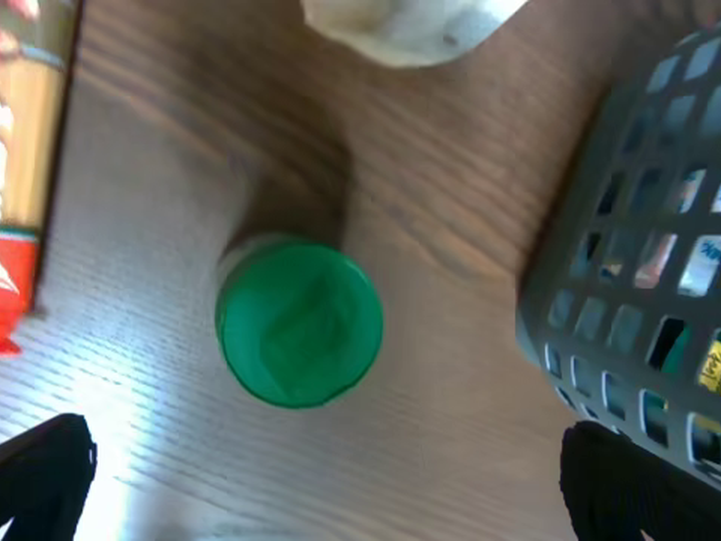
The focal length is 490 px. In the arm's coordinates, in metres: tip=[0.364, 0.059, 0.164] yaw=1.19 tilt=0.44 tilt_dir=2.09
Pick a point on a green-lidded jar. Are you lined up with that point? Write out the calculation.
Green-lidded jar: pixel (298, 302)
Where the gripper would land: (254, 332)
Gap right in the picture ≈ 0.016 m
Gap up in the picture ≈ 0.011 m
Picture right, in the arm's axes = (cos(yaw), sin(yaw)) = (cos(1.19), sin(1.19)) = (0.372, 0.928)
Picture up, in the arm's axes = (-sin(yaw), cos(yaw)) = (-0.928, 0.372)
Move = gap right × picture right + gap up × picture up = 0.016 × (0.372, 0.928) + 0.011 × (-0.928, 0.372) = (-0.004, 0.019) m
Target = tip + move = (0.364, 0.059) + (-0.004, 0.019) = (0.360, 0.078) m
Distance to move = √((-0.004)² + 0.019²) = 0.019 m
Lined up (within 0.02 m)? 0.019 < 0.02, so yes
